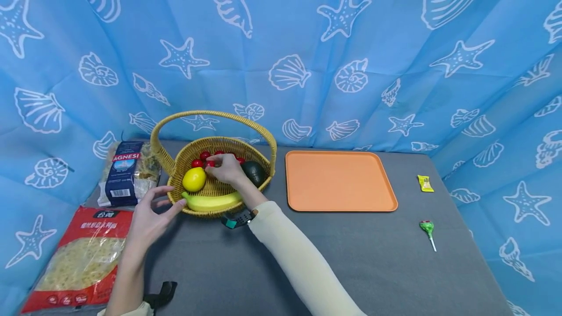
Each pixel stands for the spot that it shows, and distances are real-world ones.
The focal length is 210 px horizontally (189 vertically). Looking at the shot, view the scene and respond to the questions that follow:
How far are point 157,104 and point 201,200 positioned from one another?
0.32m

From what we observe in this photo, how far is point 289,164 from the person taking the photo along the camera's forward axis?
63.3 centimetres

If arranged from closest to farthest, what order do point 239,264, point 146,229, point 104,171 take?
1. point 146,229
2. point 239,264
3. point 104,171

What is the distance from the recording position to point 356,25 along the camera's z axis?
390 mm

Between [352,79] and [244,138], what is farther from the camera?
[244,138]

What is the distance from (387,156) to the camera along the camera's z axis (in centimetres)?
70.3

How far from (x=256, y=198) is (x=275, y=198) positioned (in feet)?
0.49

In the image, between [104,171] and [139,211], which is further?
[104,171]

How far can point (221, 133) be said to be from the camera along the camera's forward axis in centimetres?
67.7

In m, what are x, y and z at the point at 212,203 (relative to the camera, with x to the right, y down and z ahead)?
(-0.162, 0.129, 0.519)

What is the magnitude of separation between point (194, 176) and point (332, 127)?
412mm

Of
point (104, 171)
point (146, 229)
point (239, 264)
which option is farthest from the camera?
point (104, 171)

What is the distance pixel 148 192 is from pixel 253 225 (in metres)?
0.24

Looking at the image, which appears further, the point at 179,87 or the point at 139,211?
the point at 179,87

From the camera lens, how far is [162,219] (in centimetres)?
41.0

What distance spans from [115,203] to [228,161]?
31.9 centimetres

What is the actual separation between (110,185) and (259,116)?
42.6cm

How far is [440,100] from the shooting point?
1.756ft

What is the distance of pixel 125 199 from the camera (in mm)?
527

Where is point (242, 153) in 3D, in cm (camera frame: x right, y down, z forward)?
(-10.6, -1.2, 62.3)

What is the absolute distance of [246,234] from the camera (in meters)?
0.51

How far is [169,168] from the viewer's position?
0.51 m

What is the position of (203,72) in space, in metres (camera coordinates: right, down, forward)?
(-0.167, -0.214, 0.473)
